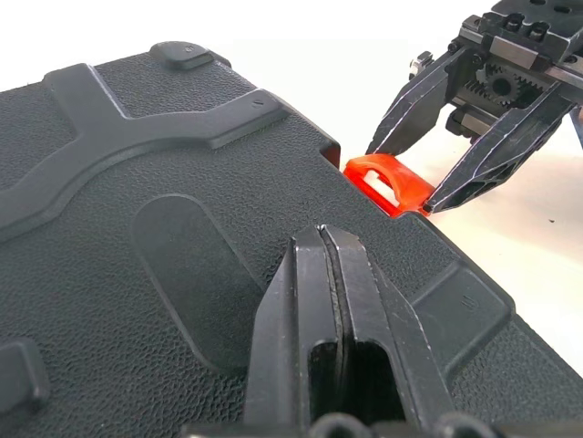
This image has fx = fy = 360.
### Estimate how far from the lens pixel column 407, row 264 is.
About 11.6cm.

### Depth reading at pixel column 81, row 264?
About 11.0cm.

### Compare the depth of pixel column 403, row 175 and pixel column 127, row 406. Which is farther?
Pixel column 403, row 175.

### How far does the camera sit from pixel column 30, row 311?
About 10.0cm.

